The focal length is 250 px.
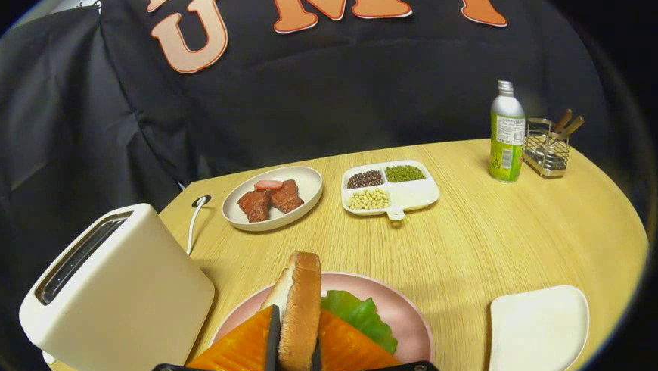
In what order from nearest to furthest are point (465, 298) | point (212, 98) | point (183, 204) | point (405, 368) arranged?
1. point (405, 368)
2. point (465, 298)
3. point (183, 204)
4. point (212, 98)

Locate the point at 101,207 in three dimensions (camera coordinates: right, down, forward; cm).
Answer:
(-80.3, 6.3, 60.6)

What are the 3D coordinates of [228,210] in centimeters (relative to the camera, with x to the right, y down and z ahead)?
(-19.9, 5.6, 46.1)

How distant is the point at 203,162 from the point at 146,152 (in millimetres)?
250

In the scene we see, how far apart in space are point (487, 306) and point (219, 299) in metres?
0.33

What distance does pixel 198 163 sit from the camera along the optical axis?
0.94m

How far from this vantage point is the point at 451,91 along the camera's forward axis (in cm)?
58.4

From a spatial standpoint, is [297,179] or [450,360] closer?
[450,360]

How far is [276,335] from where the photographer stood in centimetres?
9.3

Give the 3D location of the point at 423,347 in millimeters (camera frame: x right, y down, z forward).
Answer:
(89, 153, 156)

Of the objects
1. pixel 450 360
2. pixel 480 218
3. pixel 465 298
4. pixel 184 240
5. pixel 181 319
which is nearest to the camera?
pixel 450 360

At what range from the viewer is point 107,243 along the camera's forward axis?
0.14 m

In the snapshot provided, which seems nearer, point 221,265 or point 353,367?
point 353,367

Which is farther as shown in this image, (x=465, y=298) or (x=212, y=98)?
(x=212, y=98)

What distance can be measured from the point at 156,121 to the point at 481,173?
108.0 cm

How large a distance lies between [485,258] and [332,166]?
43.0 cm

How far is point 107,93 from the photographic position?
0.60m

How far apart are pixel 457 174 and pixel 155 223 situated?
20.13 inches

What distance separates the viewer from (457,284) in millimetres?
235

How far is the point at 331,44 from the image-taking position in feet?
1.88

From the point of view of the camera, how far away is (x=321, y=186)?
464 mm

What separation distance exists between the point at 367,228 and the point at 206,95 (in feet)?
2.43

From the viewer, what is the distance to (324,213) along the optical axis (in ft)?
1.40
